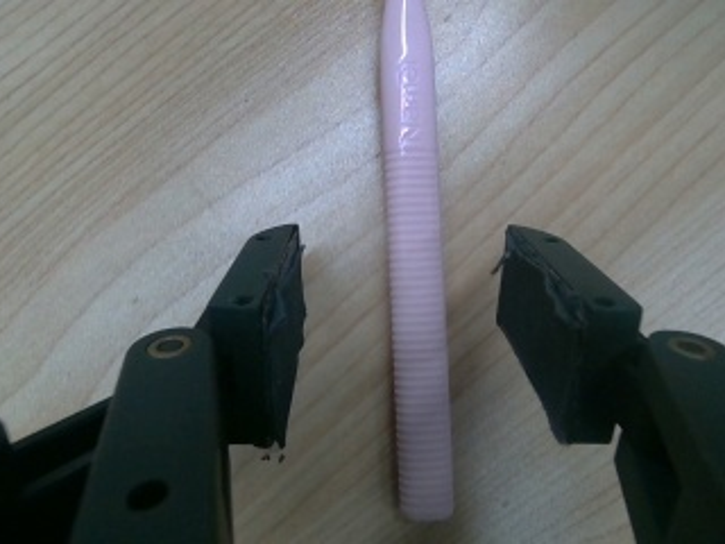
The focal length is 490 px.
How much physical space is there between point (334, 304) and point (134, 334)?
0.160 ft

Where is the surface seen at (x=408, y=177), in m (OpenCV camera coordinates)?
(0.011, -0.022, 0.115)

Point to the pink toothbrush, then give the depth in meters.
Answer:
(413, 282), 0.114 meters

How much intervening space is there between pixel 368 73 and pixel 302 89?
1.7 cm

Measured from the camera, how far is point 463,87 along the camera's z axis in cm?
12.4

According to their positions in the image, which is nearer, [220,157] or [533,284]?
[533,284]

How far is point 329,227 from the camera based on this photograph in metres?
0.122

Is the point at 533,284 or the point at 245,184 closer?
the point at 533,284

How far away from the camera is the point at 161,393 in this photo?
63 mm

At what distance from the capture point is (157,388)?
0.210ft

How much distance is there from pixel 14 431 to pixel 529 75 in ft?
0.505

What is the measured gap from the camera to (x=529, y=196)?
124 mm

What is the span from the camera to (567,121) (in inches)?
4.91

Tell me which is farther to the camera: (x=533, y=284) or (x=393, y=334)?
(x=393, y=334)

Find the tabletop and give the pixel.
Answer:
(62, 137)

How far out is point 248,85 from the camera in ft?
0.402

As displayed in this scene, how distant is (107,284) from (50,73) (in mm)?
54

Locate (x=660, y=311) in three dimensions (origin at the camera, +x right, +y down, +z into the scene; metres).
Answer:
(0.076, 0.010, 0.123)

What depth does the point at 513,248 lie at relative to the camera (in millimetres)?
96
